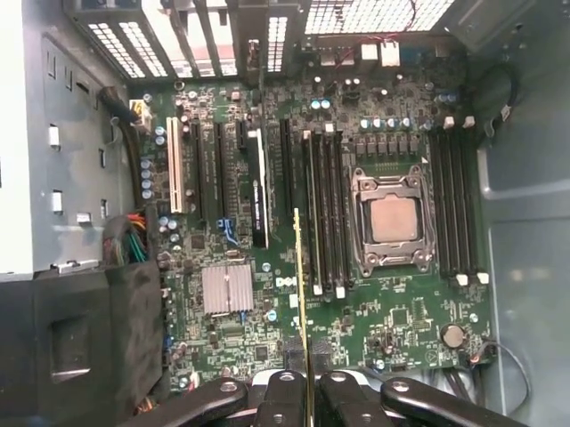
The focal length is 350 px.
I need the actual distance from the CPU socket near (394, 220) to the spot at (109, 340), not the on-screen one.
Approx. 25.0cm.
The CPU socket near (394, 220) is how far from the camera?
Approx. 33.0cm.
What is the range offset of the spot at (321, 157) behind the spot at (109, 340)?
Approx. 12.6cm.
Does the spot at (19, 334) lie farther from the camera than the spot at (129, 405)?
No.
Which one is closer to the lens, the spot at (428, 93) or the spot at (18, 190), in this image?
The spot at (18, 190).
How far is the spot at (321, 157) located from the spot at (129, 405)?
Approx. 24.8cm.
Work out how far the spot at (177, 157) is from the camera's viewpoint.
Approx. 31.2cm.
